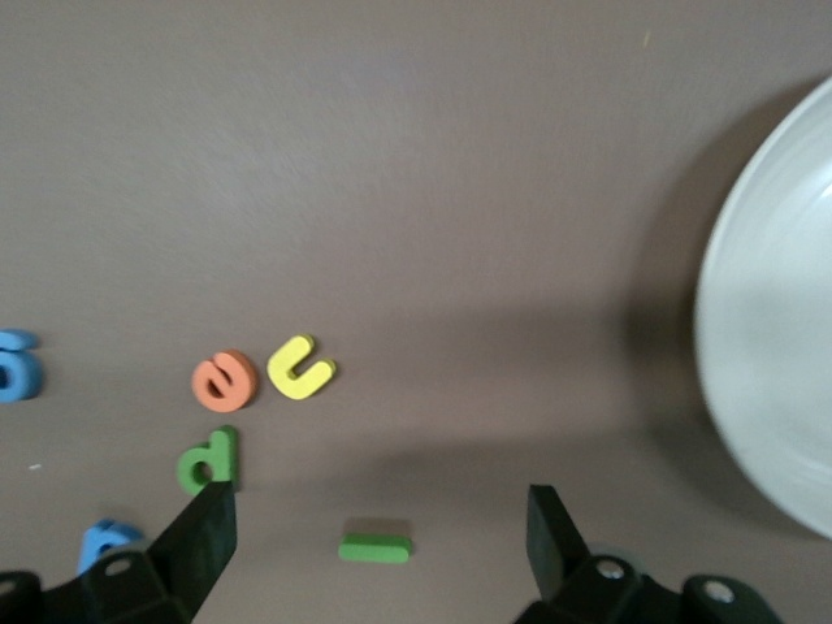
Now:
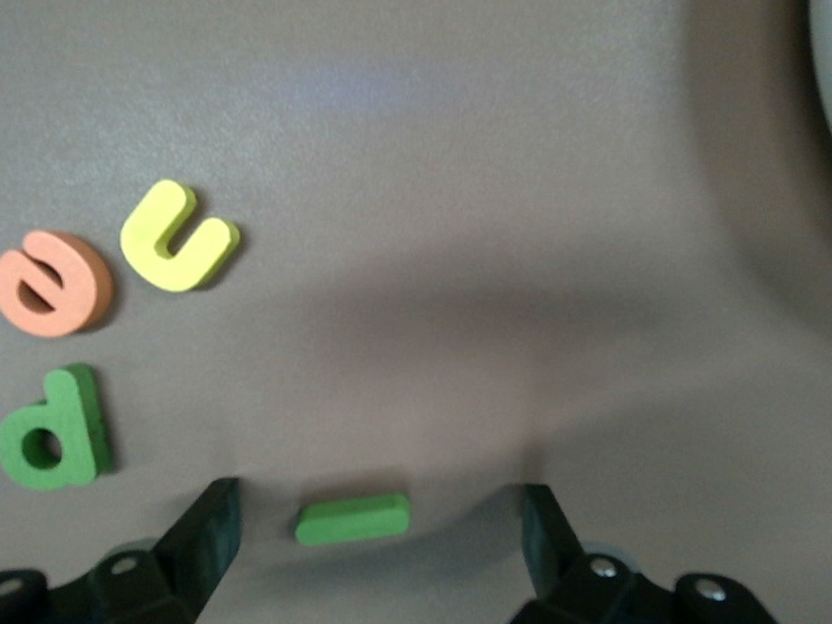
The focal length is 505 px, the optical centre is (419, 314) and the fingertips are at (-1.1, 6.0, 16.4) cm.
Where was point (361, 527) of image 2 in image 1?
[378, 554]
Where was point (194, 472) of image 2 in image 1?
[283, 500]
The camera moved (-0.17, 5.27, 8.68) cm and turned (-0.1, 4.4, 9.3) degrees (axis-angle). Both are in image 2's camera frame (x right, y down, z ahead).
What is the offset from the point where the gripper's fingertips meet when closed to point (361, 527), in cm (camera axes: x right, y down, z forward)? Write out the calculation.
Match in image 1: (378, 554)
Lens distortion: small
With the camera's turn undone = (378, 554) rotated by (0.1, -4.4, -9.3) degrees = (379, 561)
Disparity in y = 561 - 527 = 34 px
Pixels from centre = 561 - 314 = 247 px
Depth = (focal length * move down - pixels from centre * move ahead) / disparity = (505 * 5.27 - 247 * 8.68) / 34 = (2661.35 - 2143.96) / 34 = 517.39 / 34 = 15.2 cm
Right of the camera = (x - centre x) * depth / focal length = (361 - 419) * 15.2 / 505 = -1.7 cm
Down from the camera = (y - centre y) * depth / focal length = (527 - 314) * 15.2 / 505 = 6.4 cm
Offset = (right, down, depth) - fingertips = (-1.7, 6.4, 15.2) - (-1.1, 6.0, 16.4) = (-0.6, 0.4, -1.2) cm
Would the fingertips close on that exact spot? yes
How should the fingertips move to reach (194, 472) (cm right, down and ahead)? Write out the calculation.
Match in image 1: (283, 500)
Lens distortion: small
With the camera's turn undone = (283, 500) rotated by (0.1, -4.4, -9.3) degrees = (274, 526)
Disparity in x = 274 - 194 = 80 px
Pixels from centre = 274 - 419 = -145 px
Depth = (focal length * move right - pixels from centre * move ahead) / disparity = (505 * (-0.17) - (-145) * 8.68) / 80 = (-85.85 - (-1258.6)) / 80 = 1172.75 / 80 = 14.7 cm
Right of the camera = (x - centre x) * depth / focal length = (194 - 419) * 14.7 / 505 = -6.5 cm
Down from the camera = (y - centre y) * depth / focal length = (472 - 314) * 14.7 / 505 = 4.6 cm
Offset = (right, down, depth) - fingertips = (-6.5, 4.6, 14.7) - (-1.1, 6.0, 16.4) = (-5.4, -1.4, -1.7) cm
Would the fingertips close on that exact spot? no
